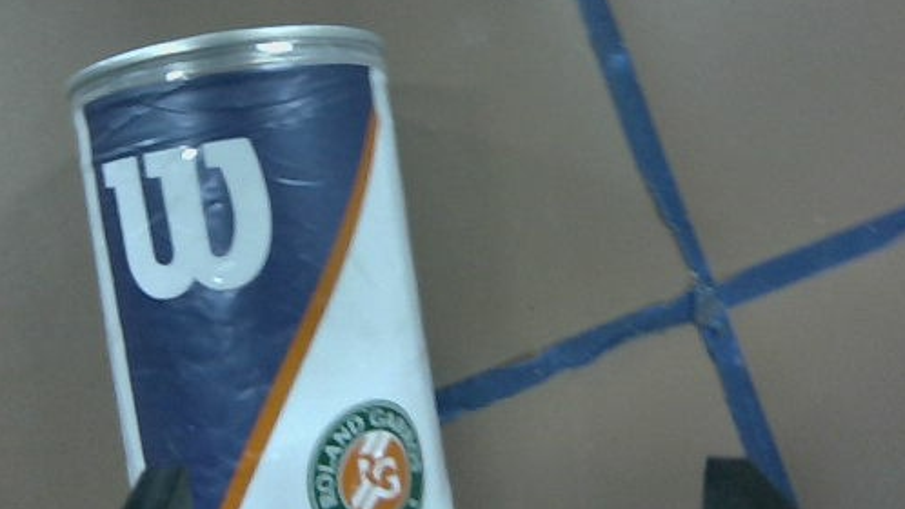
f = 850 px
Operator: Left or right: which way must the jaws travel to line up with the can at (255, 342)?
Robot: left
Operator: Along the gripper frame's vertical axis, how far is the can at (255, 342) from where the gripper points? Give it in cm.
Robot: up by 2.3 cm
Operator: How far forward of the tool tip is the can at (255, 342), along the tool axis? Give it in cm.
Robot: about 1.3 cm
